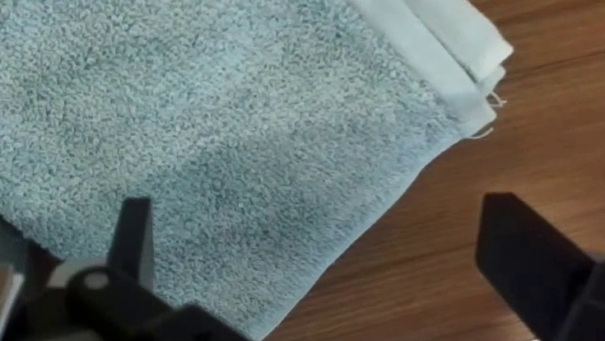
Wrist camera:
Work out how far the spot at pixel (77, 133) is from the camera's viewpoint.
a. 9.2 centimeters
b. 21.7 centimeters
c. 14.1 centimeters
b
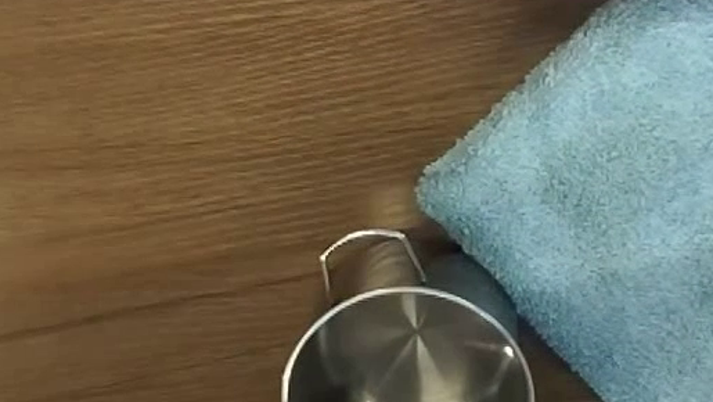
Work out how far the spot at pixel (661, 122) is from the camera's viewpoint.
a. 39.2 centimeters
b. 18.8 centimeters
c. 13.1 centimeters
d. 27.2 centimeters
a
